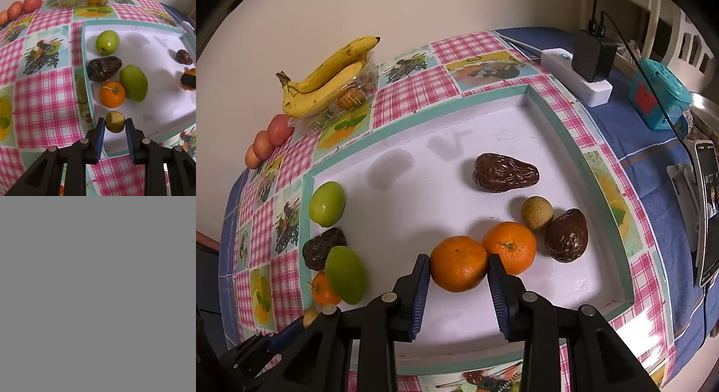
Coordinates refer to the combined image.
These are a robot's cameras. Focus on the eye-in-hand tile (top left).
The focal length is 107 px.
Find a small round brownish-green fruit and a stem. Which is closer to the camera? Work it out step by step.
Small round brownish-green fruit: at (115, 121), depth ≈ 10.7 cm
Stem: at (115, 89), depth ≈ 13.2 cm
Compare the depths: 10.7 < 13.2
Answer: small round brownish-green fruit
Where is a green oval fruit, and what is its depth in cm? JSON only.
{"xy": [134, 83], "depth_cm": 13.8}
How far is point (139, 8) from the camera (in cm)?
27.7
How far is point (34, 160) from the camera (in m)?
0.11
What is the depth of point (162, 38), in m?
0.23
